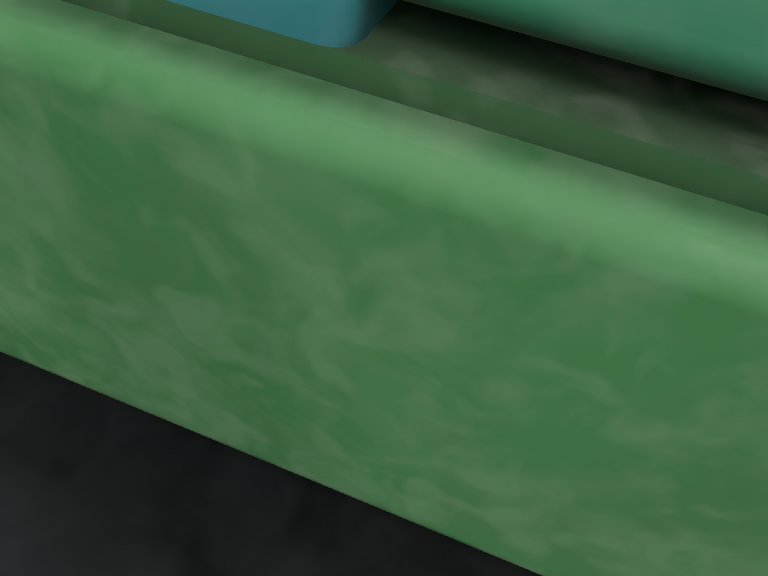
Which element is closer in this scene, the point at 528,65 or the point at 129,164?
the point at 528,65

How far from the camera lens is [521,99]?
0.560 feet

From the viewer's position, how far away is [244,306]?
242 mm

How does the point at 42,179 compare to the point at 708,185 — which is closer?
the point at 708,185

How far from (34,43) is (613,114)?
164 millimetres

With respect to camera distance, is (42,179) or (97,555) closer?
(42,179)

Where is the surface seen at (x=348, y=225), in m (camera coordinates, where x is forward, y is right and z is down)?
(0.193, -0.010, -0.018)

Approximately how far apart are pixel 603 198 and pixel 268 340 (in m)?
0.137

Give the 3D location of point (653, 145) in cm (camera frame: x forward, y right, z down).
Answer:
(16.4, 6.6, -3.5)

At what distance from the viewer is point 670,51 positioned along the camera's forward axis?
15.3cm

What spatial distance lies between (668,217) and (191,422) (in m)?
0.250

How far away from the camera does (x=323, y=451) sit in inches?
11.83

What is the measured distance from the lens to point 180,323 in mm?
267

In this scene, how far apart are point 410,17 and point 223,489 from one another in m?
0.262

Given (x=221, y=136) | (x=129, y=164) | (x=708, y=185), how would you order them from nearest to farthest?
1. (x=708, y=185)
2. (x=221, y=136)
3. (x=129, y=164)

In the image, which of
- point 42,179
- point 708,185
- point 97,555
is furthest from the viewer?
point 97,555

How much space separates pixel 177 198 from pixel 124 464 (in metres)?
0.203

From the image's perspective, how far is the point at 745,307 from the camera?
0.163 m

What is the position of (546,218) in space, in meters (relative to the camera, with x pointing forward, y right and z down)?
(0.168, 0.041, -0.018)

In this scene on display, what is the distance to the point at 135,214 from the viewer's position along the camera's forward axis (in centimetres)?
22.7

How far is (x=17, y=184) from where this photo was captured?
0.788 feet

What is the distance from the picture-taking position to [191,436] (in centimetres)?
37.1

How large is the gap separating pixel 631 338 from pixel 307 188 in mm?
100
